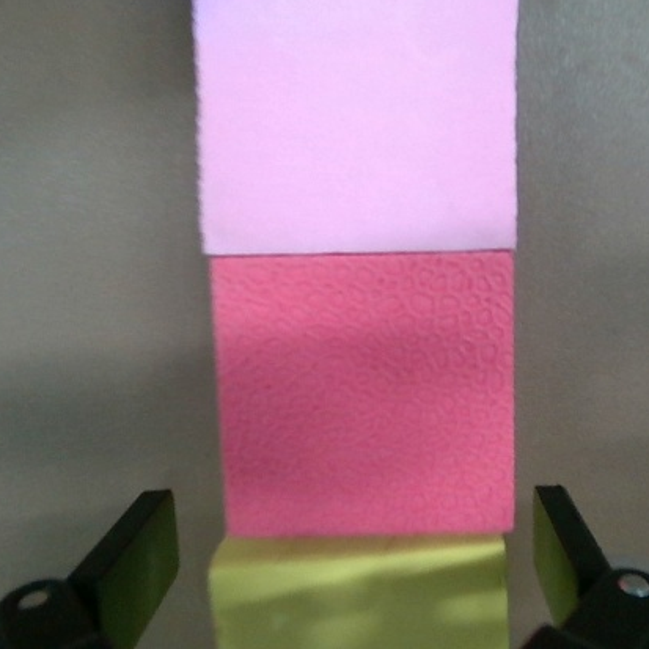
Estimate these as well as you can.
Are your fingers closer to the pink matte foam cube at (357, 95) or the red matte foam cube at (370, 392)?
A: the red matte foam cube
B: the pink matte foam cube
A
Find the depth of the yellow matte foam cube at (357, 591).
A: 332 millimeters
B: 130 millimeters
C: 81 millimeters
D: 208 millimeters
B
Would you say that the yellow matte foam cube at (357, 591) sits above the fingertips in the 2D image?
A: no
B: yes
A
